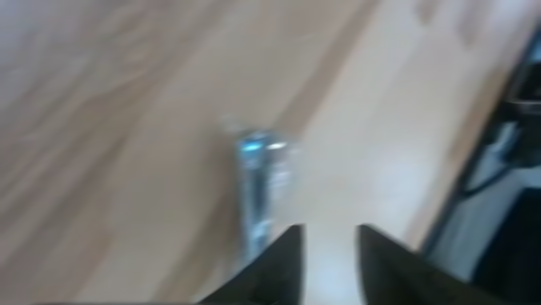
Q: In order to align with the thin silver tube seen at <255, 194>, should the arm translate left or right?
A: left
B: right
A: A: left
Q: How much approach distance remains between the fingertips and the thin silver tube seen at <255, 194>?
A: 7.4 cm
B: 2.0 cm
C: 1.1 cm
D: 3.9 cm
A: D: 3.9 cm
